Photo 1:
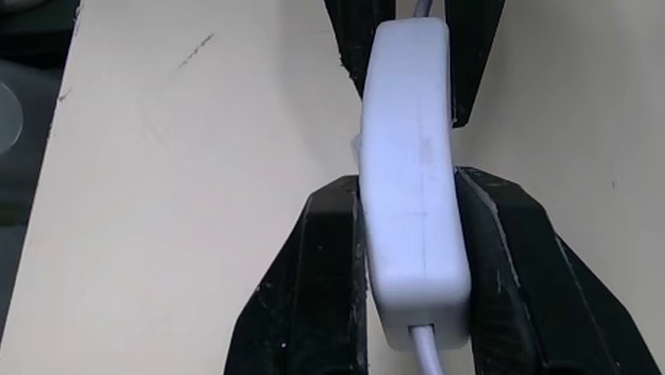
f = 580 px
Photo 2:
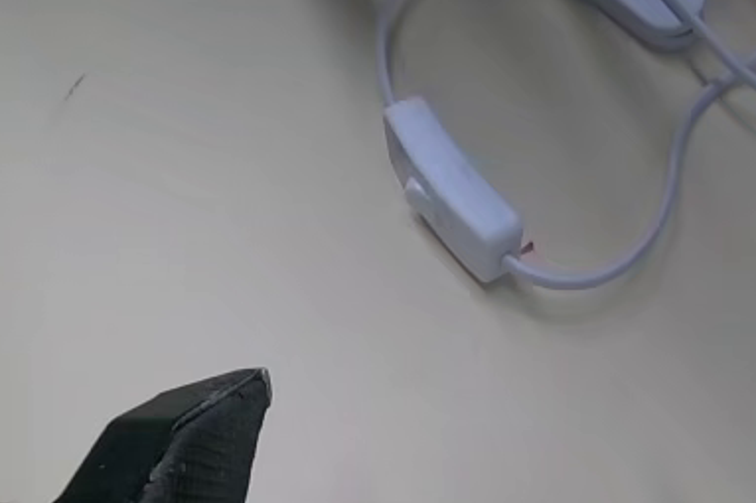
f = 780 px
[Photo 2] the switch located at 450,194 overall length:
0.056 m
